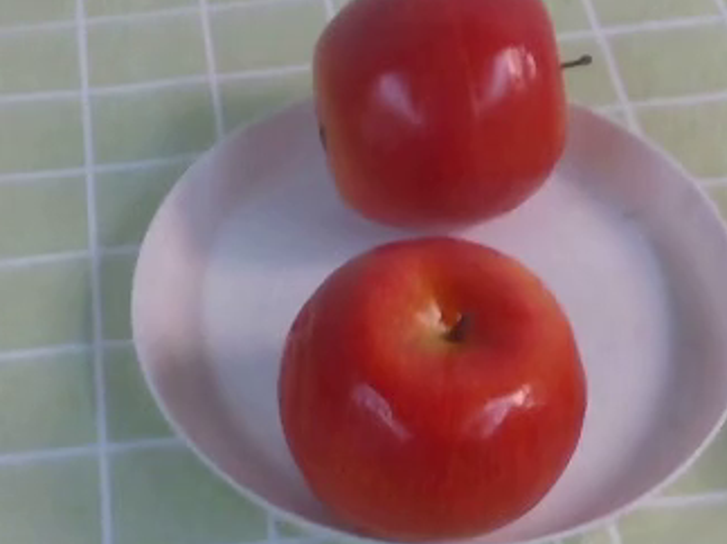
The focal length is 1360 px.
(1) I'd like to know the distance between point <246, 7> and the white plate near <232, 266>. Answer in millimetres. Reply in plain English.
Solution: Straight-line distance, point <246, 7> to the white plate near <232, 266>: 136mm.
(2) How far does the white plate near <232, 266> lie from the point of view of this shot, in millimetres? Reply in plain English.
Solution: The distance from the camera to the white plate near <232, 266> is 455mm.
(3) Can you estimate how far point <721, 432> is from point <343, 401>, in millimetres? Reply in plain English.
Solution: The vector from point <343, 401> to point <721, 432> has a length of 135mm.
